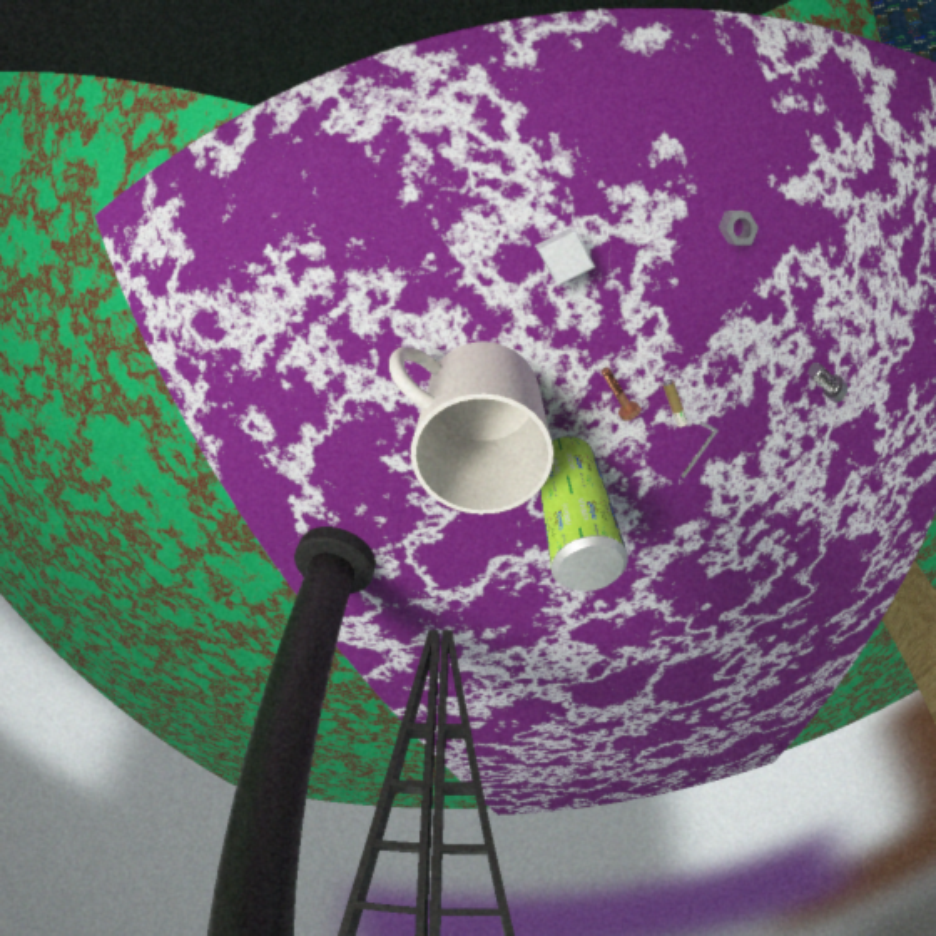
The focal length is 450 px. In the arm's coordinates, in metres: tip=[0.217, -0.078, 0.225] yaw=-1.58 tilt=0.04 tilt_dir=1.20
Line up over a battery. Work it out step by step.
Battery: at (674, 401)
Going straight down, the gripper lands at: (471, 339)
Error right in the picture: about 0.170 m
Error up in the picture: about -0.044 m
Picture right, in the arm's axes = (cos(yaw), sin(yaw)) = (cos(-1.58), sin(-1.58)) = (-0.009, -1.000)
Picture up, in the arm's axes = (-sin(yaw), cos(yaw)) = (1.000, -0.009)
Move = error right * picture right + error up * picture up = 0.170 * (-0.009, -1.000) + (-0.044) * (1.000, -0.009) = (-0.046, -0.170) m
New position = tip + move = (0.217, -0.078) + (-0.046, -0.170) = (0.171, -0.248) m
Length of the move = sqrt((-0.046)^2 + (-0.170)^2) = 0.176 m
Lined up before the move (within 0.02 m)? 0.176 >= 0.02, so no
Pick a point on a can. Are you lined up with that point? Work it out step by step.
Can: at (580, 520)
Going straight down, the gripper lands at: (471, 339)
Error right in the picture: about 0.075 m
Error up in the picture: about -0.085 m
Picture right, in the arm's axes = (cos(yaw), sin(yaw)) = (cos(-1.58), sin(-1.58)) = (-0.009, -1.000)
Picture up, in the arm's axes = (-sin(yaw), cos(yaw)) = (1.000, -0.009)
Move = error right * picture right + error up * picture up = 0.075 * (-0.009, -1.000) + (-0.085) * (1.000, -0.009) = (-0.086, -0.074) m
New position = tip + move = (0.217, -0.078) + (-0.086, -0.074) = (0.131, -0.152) m
Length of the move = sqrt((-0.086)^2 + (-0.074)^2) = 0.113 m
Lined up (within 0.02 m)? 0.113 >= 0.02, so no
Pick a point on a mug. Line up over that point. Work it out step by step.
Mug: at (477, 433)
Going straight down, the gripper lands at: (471, 339)
Error right in the picture: about 0.004 m
Error up in the picture: about -0.082 m
Picture right, in the arm's axes = (cos(yaw), sin(yaw)) = (cos(-1.58), sin(-1.58)) = (-0.009, -1.000)
Picture up, in the arm's axes = (-sin(yaw), cos(yaw)) = (1.000, -0.009)
Move = error right * picture right + error up * picture up = 0.004 * (-0.009, -1.000) + (-0.082) * (1.000, -0.009) = (-0.082, -0.003) m
New position = tip + move = (0.217, -0.078) + (-0.082, -0.003) = (0.135, -0.081) m
Length of the move = sqrt((-0.082)^2 + (-0.003)^2) = 0.082 m
Lined up before the move (within 0.02 m)? 0.082 >= 0.02, so no
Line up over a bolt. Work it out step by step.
Bolt: at (619, 393)
Going straight down, the gripper lands at: (471, 339)
Error right in the picture: about 0.118 m
Error up in the picture: about -0.038 m
Picture right, in the arm's axes = (cos(yaw), sin(yaw)) = (cos(-1.58), sin(-1.58)) = (-0.009, -1.000)
Picture up, in the arm's axes = (-sin(yaw), cos(yaw)) = (1.000, -0.009)
Move = error right * picture right + error up * picture up = 0.118 * (-0.009, -1.000) + (-0.038) * (1.000, -0.009) = (-0.039, -0.118) m
New position = tip + move = (0.217, -0.078) + (-0.039, -0.118) = (0.178, -0.196) m
Length of the move = sqrt((-0.039)^2 + (-0.118)^2) = 0.124 m
Lined up before the move (within 0.02 m)? 0.124 >= 0.02, so no
